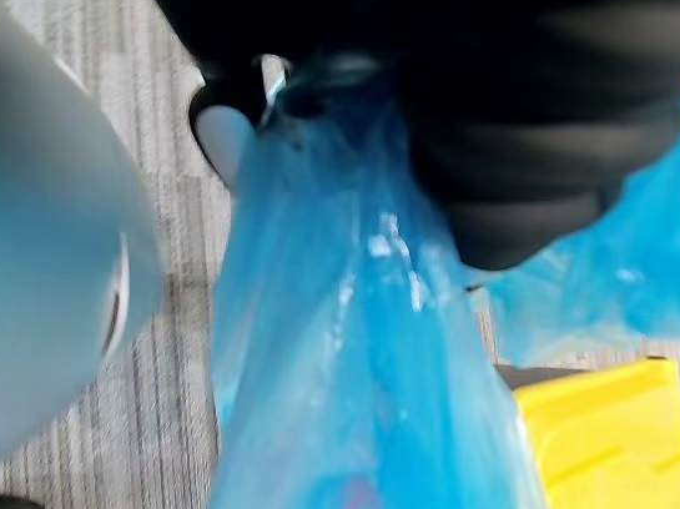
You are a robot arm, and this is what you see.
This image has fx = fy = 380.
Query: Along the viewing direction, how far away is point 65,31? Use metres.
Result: 0.545
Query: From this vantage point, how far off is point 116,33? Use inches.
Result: 22.6
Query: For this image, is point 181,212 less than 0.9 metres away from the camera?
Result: Yes.
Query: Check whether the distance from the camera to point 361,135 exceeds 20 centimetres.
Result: No.
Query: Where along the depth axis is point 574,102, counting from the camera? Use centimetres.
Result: 4.7
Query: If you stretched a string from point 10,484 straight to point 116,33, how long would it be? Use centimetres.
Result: 61.5
